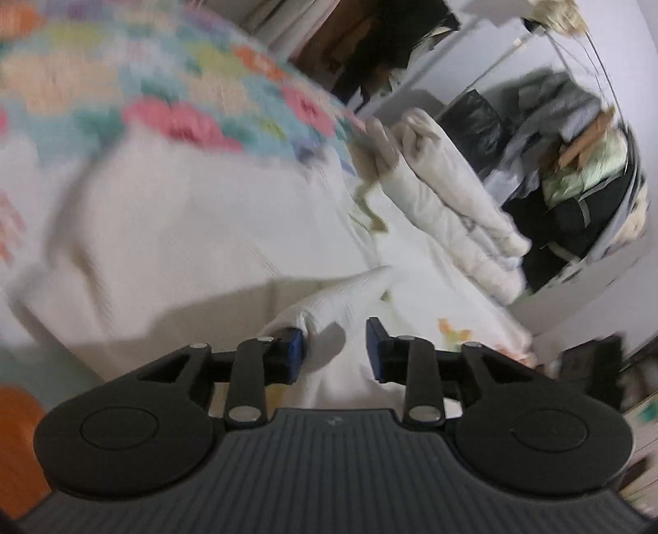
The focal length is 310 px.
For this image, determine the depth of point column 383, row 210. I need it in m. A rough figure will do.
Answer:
around 0.47 metres
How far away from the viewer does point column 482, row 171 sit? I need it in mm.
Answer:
around 1296 millimetres
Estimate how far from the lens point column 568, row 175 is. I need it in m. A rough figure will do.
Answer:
around 1.12 metres
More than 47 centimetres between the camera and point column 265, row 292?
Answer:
no
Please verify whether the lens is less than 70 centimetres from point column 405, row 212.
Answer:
yes
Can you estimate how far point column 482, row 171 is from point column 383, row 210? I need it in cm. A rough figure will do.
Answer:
around 109 centimetres
